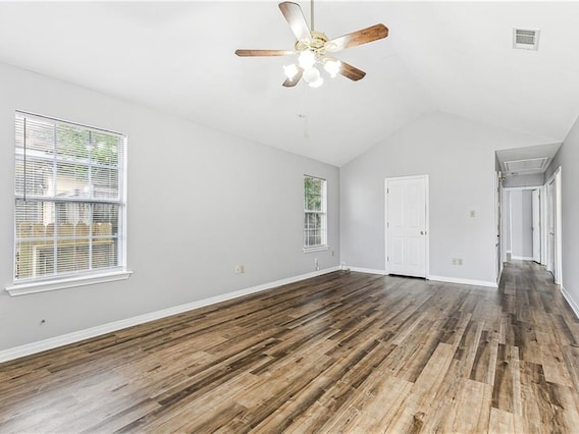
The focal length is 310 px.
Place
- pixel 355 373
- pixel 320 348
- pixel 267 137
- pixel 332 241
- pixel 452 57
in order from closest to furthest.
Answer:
pixel 355 373 → pixel 320 348 → pixel 452 57 → pixel 267 137 → pixel 332 241

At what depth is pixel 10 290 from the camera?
2.70 meters

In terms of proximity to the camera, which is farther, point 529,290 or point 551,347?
point 529,290

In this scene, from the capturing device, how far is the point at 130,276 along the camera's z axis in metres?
3.54

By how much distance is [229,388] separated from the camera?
2199 mm

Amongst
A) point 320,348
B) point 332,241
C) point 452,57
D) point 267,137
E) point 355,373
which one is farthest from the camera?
point 332,241

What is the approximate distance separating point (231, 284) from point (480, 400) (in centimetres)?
346

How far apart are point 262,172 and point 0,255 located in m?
3.45

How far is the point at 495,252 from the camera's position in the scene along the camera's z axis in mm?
5486

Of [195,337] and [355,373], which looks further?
[195,337]

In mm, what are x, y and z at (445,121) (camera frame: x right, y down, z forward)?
(2994, -1823, 5909)

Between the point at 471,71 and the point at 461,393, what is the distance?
349 cm

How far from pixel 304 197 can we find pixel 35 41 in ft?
14.8

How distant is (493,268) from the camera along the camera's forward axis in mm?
5428

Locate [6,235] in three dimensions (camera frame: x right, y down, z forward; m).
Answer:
(-2.44, 0.16, 2.72)

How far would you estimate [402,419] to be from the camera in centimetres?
184

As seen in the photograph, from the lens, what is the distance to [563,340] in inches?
119

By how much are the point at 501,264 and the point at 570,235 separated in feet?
8.77

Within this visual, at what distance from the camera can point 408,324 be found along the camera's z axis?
3.53 meters

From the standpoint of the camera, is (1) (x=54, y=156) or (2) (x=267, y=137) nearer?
(1) (x=54, y=156)

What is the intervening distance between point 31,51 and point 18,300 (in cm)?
213

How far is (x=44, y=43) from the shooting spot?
8.54 feet

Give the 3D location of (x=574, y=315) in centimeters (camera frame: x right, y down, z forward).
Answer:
(355, 122, 382)
